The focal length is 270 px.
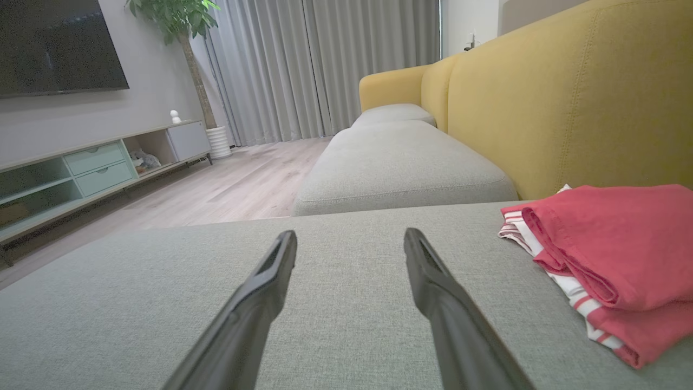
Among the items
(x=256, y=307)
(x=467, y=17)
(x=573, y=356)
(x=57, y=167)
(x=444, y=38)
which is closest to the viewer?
(x=256, y=307)

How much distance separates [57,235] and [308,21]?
321.2 centimetres

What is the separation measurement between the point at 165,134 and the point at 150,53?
3.211 ft

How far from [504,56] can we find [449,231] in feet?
2.23

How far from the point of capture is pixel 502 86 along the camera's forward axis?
2.362 feet

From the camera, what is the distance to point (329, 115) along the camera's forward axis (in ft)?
11.72

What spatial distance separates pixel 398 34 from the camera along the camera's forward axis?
3073mm

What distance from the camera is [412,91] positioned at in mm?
2520

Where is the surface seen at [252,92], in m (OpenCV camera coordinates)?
(-1.293, -1.685, 3.598)

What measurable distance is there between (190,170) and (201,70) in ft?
4.67

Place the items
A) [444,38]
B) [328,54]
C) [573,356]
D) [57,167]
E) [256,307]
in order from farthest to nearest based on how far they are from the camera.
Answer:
[328,54] → [444,38] → [57,167] → [573,356] → [256,307]

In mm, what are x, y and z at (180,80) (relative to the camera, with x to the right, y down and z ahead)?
(-1898, -1543, 2980)

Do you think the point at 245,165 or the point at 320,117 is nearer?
the point at 245,165

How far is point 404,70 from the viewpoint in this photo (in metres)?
2.56

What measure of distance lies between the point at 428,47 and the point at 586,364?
12.008 feet

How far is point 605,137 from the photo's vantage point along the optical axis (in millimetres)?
463

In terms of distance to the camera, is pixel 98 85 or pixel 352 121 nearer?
pixel 98 85

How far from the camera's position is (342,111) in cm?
353.0

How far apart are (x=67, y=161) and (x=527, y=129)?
235.3 centimetres

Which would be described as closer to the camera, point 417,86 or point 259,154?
point 417,86

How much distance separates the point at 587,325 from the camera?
0.20 m

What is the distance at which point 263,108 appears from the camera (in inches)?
144.30

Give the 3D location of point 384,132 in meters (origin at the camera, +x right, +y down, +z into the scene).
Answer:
(0.157, -0.358, 1.143)
